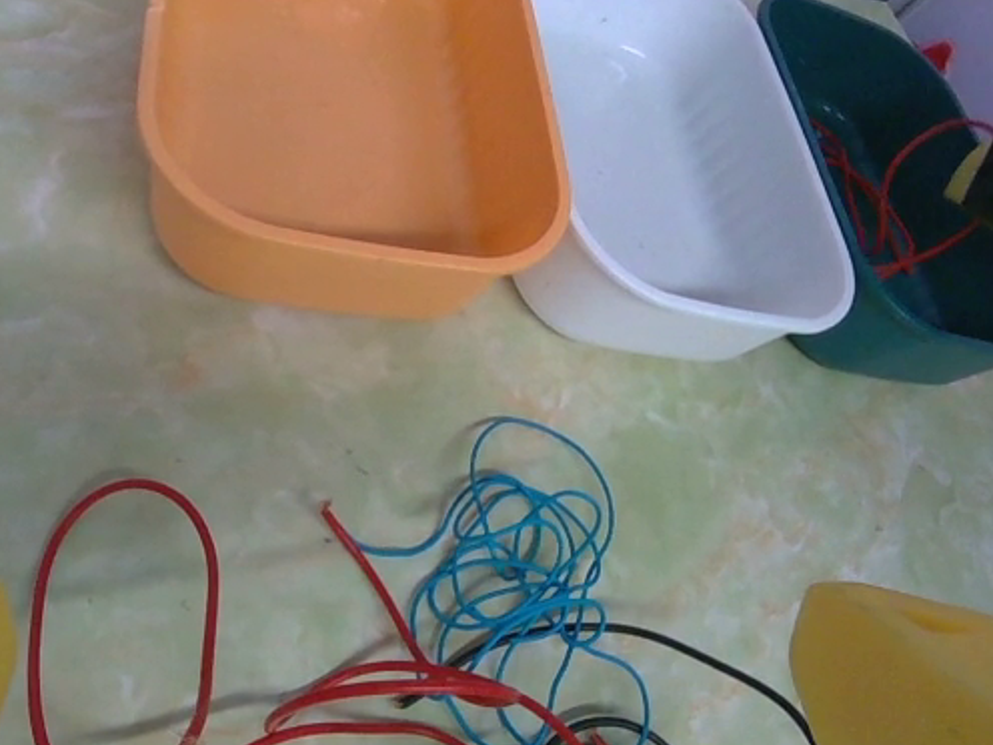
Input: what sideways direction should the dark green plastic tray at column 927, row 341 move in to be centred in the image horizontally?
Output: left
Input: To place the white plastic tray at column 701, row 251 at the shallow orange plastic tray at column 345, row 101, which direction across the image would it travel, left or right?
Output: left
